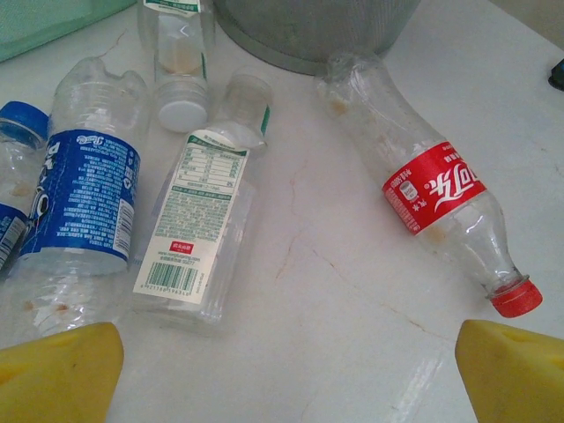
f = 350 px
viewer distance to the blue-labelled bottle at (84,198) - 20 cm
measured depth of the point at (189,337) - 23 cm
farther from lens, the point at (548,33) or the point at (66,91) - The point at (548,33)
